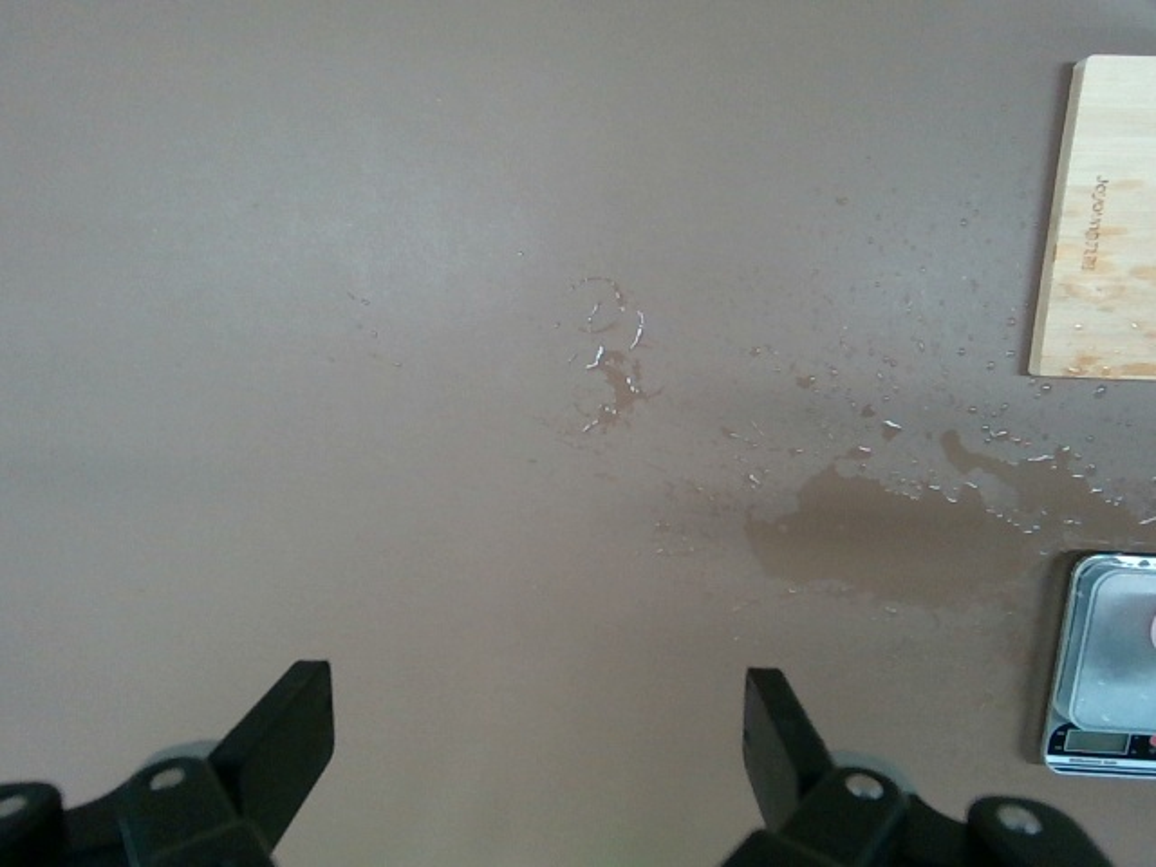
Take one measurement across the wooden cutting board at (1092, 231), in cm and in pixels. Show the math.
Physical size ≈ 23.9 cm
Edge pixels: (1092, 56), (1092, 376)
Size in the image = 376 - 56 = 320 px
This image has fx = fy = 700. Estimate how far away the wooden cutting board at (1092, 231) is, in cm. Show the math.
Depth = focal length · physical size / size in the image = 700 · 23.9 / 320 = 52.3 cm
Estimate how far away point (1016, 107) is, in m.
0.535
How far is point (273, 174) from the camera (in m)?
0.556
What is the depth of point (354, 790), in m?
0.654
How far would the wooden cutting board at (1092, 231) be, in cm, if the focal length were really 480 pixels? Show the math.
Depth = focal length · physical size / size in the image = 480 · 23.9 / 320 = 35.9 cm
